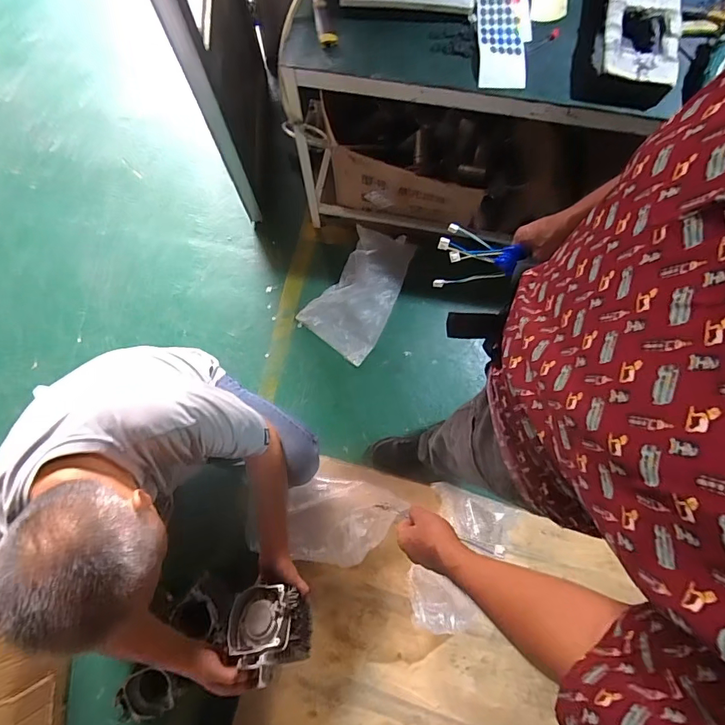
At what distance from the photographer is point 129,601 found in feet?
1.69

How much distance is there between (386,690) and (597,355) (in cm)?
124.1

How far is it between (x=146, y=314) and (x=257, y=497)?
94.2 centimetres

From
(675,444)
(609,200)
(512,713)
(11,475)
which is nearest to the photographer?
(675,444)

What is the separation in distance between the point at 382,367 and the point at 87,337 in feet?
3.57

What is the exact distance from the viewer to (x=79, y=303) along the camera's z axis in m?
1.54

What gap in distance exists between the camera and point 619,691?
0.886 feet

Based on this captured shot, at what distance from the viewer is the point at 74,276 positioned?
1.56 meters

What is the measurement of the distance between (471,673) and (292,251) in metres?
1.47

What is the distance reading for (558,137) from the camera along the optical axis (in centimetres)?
138.3

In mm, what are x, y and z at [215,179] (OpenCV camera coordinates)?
(-594, -737, 1637)

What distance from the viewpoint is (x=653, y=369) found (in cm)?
23.2

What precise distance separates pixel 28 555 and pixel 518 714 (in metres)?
1.25

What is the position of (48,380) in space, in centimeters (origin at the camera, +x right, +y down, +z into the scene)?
(-109.8, 6.0, 142.8)

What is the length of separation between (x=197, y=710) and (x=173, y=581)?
1.514 feet

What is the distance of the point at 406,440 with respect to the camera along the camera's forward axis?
1383 millimetres

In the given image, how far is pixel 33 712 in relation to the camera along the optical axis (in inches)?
40.18

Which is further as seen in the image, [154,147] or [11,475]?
[154,147]

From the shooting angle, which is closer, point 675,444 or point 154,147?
point 675,444

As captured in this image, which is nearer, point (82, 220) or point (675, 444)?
point (675, 444)

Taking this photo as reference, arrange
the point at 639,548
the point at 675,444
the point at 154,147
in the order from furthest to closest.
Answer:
the point at 154,147, the point at 639,548, the point at 675,444

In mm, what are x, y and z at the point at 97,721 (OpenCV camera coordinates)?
(-775, 1039, 1237)

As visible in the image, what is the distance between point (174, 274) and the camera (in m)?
1.58
